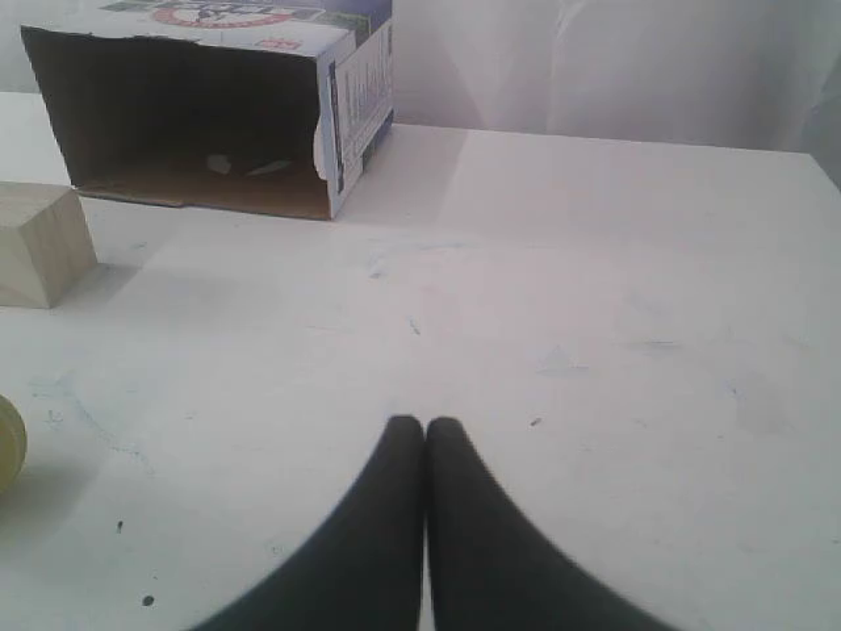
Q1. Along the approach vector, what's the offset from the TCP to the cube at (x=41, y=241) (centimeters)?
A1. 32.0 cm forward.

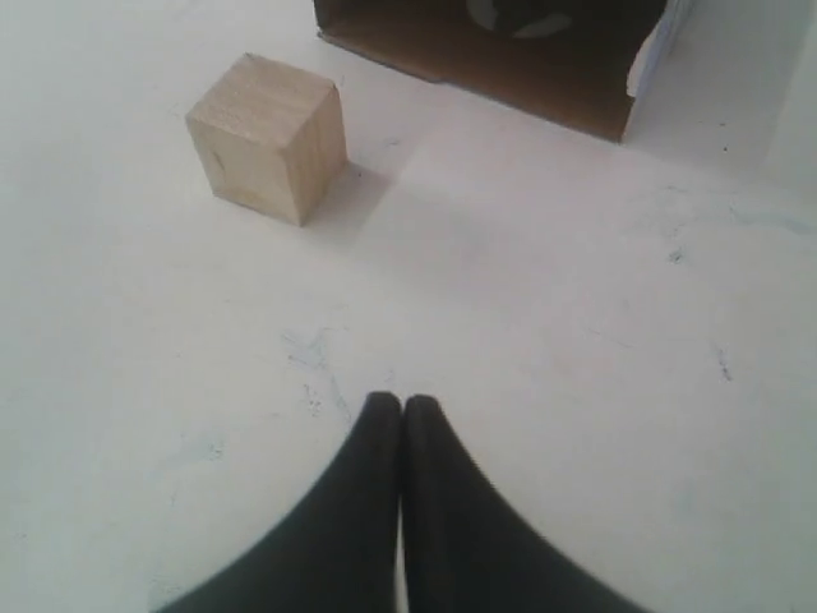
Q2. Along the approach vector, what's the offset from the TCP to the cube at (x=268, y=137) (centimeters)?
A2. 25.3 cm forward.

